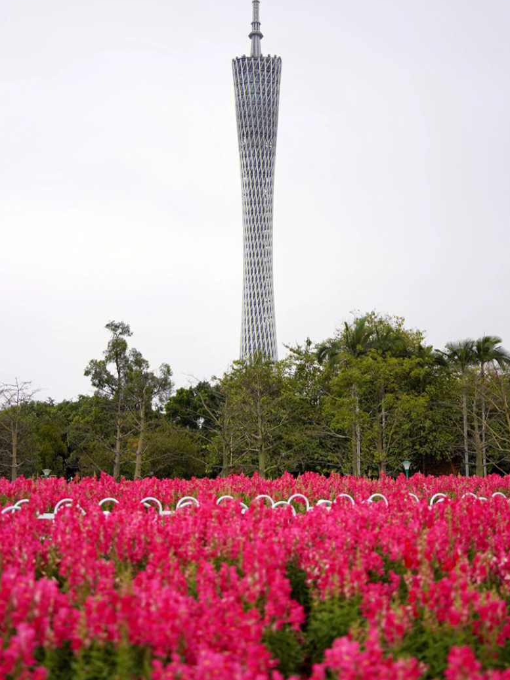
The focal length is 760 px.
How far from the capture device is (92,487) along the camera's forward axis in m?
11.4

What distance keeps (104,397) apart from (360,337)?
12.2 meters

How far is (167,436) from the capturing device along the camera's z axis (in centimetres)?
3914

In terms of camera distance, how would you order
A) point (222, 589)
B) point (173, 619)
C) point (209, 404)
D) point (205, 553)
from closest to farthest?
point (173, 619) → point (222, 589) → point (205, 553) → point (209, 404)

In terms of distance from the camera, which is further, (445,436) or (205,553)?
(445,436)

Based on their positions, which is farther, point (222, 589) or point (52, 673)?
point (222, 589)

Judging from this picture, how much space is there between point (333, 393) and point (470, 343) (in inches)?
372

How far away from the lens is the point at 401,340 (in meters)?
36.8

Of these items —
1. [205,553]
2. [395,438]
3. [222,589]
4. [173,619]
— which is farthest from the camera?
[395,438]

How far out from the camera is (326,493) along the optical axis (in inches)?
513

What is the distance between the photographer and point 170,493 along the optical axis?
1157 cm

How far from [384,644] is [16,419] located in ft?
91.3

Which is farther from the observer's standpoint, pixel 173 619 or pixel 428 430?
pixel 428 430

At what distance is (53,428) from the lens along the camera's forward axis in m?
47.7

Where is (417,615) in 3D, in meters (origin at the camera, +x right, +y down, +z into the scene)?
(0.97, 1.64, 4.58)

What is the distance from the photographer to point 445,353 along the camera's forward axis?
40.3 m

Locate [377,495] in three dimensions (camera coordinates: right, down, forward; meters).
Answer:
(1.66, 2.09, 10.33)

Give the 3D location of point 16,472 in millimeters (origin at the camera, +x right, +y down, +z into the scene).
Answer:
(-10347, 5722, 33445)

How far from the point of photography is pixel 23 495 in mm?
11405

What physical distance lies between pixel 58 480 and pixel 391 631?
8.77 m

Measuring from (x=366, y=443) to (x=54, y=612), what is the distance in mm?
30698

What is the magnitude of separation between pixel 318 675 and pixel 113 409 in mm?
32192

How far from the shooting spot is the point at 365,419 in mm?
31287
